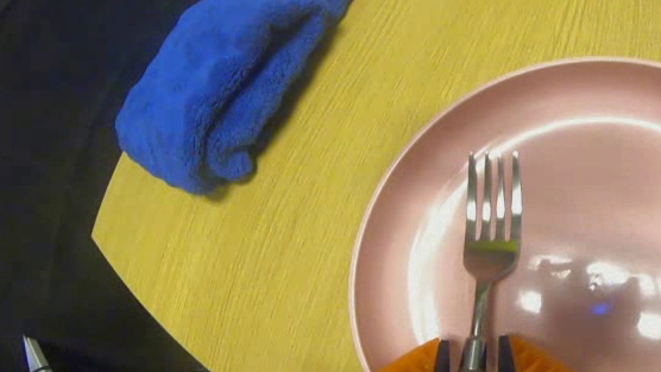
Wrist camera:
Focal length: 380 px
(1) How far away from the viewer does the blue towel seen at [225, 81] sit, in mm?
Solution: Roughly 213 mm from the viewpoint.
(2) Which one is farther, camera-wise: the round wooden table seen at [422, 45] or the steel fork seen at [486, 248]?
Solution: The round wooden table is more distant.
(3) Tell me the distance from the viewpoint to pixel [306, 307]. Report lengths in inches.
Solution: 7.5 in or so.
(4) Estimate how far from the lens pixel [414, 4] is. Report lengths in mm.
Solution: Pixel [414, 4] sits about 245 mm away.
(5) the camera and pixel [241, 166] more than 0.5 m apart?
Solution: No
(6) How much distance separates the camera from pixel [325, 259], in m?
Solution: The depth is 0.194 m.
